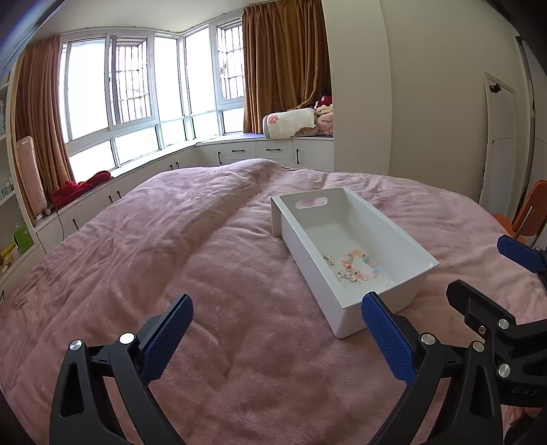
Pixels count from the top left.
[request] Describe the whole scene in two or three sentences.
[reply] A white open box with a few small items inside, including what looks like a beaded string, sits on a wide pinkish cover in a bright room. Behind it are large windows with brown curtains, low white cabinets and a pale wall. Black gripper parts show along the bottom and right edges of the view.
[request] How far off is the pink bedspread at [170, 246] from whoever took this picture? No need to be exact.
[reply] Around 418 mm
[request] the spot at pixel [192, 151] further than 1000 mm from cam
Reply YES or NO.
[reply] YES
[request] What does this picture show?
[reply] A gripper-mounted camera's view of a room where an open white box holding small items rests on a large pinkish cover, with curtained windows behind.
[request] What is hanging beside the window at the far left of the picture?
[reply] A brown curtain.
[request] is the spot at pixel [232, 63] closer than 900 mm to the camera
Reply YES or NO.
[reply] NO
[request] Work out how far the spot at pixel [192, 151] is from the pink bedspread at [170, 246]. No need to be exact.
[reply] Around 1914 mm
